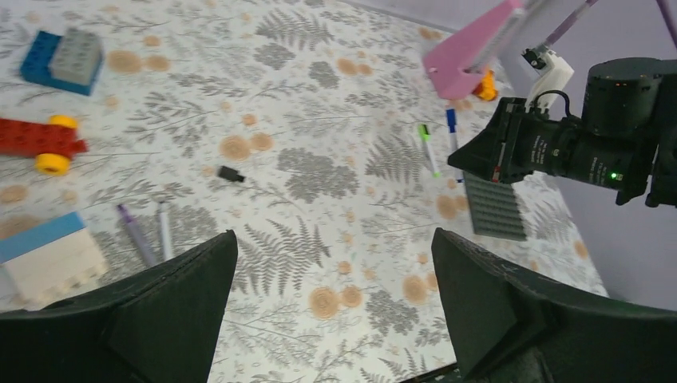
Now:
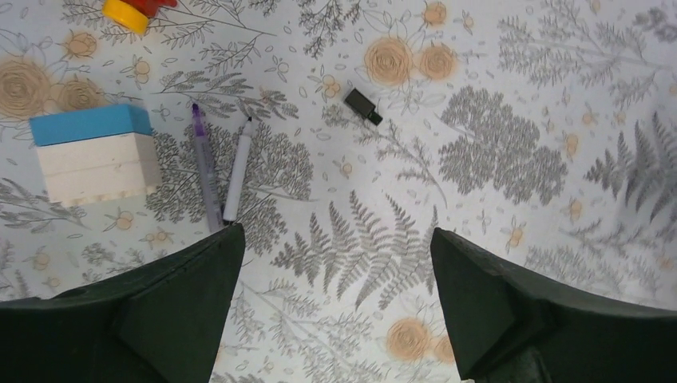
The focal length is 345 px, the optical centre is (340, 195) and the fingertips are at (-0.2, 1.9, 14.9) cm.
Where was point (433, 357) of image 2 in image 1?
[344, 306]
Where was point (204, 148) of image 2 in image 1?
[137, 228]
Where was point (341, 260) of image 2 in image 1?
[257, 269]
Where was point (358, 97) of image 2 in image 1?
[226, 171]
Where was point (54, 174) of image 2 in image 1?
[23, 277]
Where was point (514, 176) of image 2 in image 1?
[331, 185]
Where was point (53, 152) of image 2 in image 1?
[18, 262]
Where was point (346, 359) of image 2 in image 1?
[292, 335]
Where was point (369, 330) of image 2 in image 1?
[297, 307]
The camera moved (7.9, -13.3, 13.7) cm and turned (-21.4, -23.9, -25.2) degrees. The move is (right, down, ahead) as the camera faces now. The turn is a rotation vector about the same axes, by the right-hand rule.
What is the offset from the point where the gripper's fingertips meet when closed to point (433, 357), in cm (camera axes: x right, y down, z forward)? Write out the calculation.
Same point in image 1: (344, 306)
Lens distortion: small
Without the rotation = (344, 306) rotated by (21.4, 23.9, 25.2) degrees = (468, 202)
Parallax in y = 202 - 357 = -155 px
Pixels from centre = 202 - 195 = 7 px
Depth = (focal length * move down - pixels from centre * move ahead) / parallax = (345 * (-13.3) - 7 * 13.7) / (-155) = (-4588.5 - 95.9) / (-155) = -4684.4 / (-155) = 30.2 cm
Right of the camera ≈ 8.3 cm
Down from the camera ≈ 14.4 cm
From the fingertips = (right, down, depth) - fingertips = (8.3, 14.4, 30.2) - (-0.2, 1.9, 14.9) = (8.5, 12.5, 15.3) cm
Between the fingers? no
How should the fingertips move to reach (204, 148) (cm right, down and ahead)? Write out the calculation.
Same point in image 1: (137, 228)
Lens distortion: small
Without the rotation = (137, 228) rotated by (21.4, 23.9, 25.2) degrees = (322, 48)
Parallax in x = 322 - 204 = 118 px
Pixels from centre = 322 - 340 = -18 px
Depth = (focal length * move right - pixels from centre * move ahead) / parallax = (345 * 7.9 - (-18) * 13.7) / 118 = (2725.5 - (-246.6)) / 118 = 2972.1 / 118 = 25.2 cm
Right of the camera = (x - centre x) * depth / focal length = (204 - 340) * 25.2 / 345 = -9.9 cm
Down from the camera = (y - centre y) * depth / focal length = (148 - 195) * 25.2 / 345 = -3.4 cm
From the fingertips = (right, down, depth) - fingertips = (-9.9, -3.4, 25.2) - (-0.2, 1.9, 14.9) = (-9.7, -5.3, 10.3) cm
Between the fingers? no
